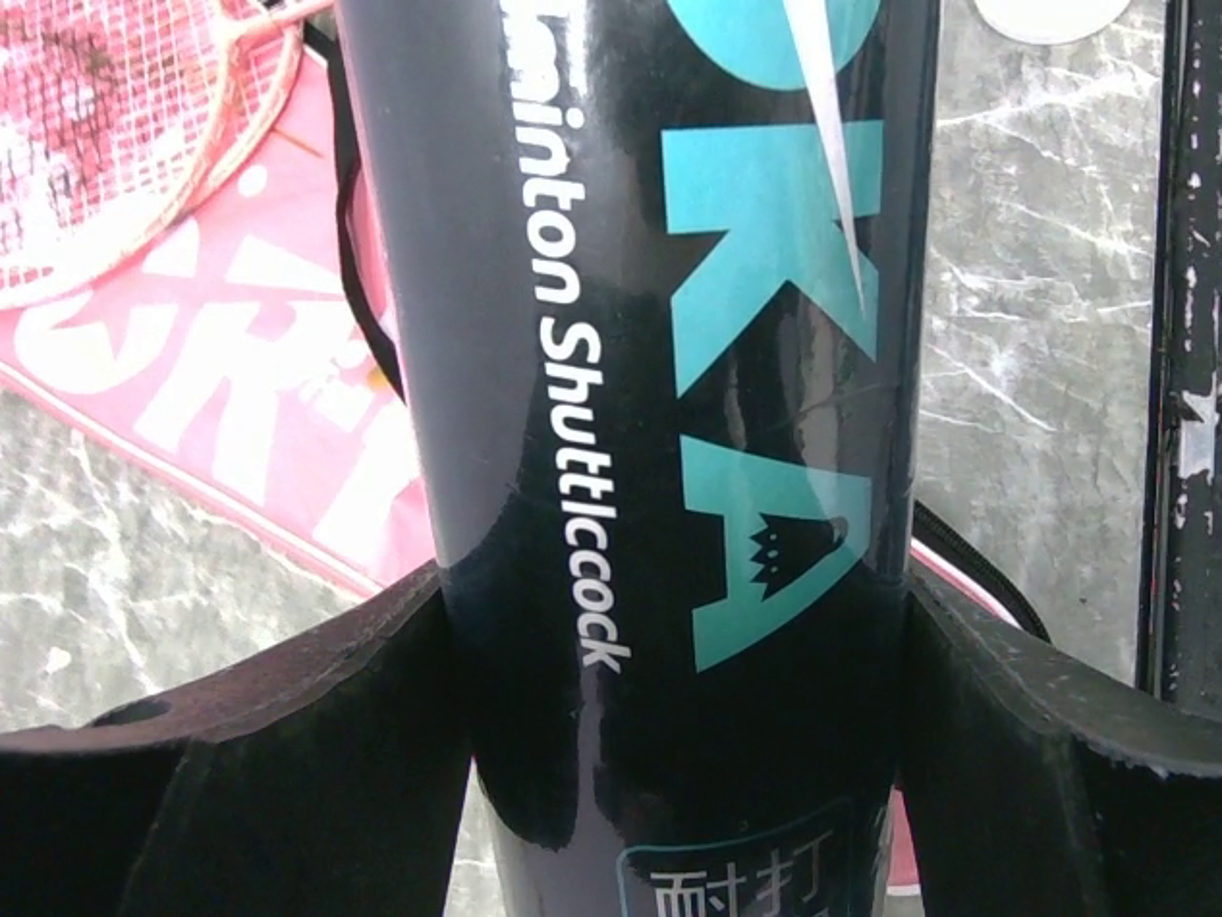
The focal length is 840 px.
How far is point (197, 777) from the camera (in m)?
0.065
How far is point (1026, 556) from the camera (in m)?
0.281
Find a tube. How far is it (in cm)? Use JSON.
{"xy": [630, 153], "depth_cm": 7.3}
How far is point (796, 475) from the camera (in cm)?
8.9
